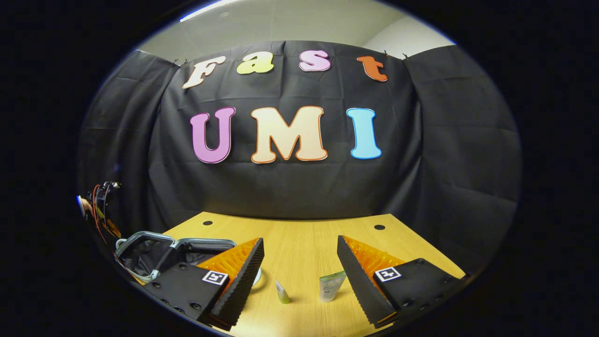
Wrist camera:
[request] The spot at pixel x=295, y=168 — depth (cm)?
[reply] 69.7 cm
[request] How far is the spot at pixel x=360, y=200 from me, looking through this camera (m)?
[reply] 0.729 m
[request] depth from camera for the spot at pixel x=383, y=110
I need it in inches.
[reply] 26.7 in
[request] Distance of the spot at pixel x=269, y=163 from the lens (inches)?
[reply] 27.1 in
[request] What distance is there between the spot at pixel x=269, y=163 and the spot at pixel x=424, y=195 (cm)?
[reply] 91.6 cm
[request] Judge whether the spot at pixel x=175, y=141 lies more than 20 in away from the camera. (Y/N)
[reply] Y
